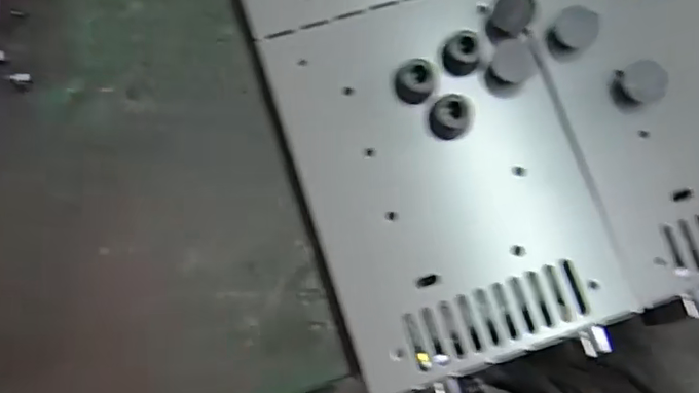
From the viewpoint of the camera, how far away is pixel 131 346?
319 millimetres

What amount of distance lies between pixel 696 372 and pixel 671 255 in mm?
220

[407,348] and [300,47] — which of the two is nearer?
[407,348]

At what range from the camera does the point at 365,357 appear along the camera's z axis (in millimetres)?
306

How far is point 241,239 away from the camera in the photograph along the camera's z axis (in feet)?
1.084

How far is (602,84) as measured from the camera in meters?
0.337

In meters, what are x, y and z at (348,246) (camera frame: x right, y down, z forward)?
(0.000, 0.026, 0.316)

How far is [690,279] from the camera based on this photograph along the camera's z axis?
324 millimetres

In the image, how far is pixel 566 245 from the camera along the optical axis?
1.055 ft

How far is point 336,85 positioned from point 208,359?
0.164 meters

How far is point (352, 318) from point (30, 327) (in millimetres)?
169

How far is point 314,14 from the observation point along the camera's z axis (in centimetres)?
34.1

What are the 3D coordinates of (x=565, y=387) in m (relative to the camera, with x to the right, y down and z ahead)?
(0.176, 0.155, 0.487)

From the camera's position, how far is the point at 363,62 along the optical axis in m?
0.337

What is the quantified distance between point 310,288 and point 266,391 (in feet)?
0.190

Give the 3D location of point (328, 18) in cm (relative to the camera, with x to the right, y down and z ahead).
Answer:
(-1.2, -10.1, 34.1)

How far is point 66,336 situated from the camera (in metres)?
0.316

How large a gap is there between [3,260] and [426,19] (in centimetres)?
26.5

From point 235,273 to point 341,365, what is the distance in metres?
0.075
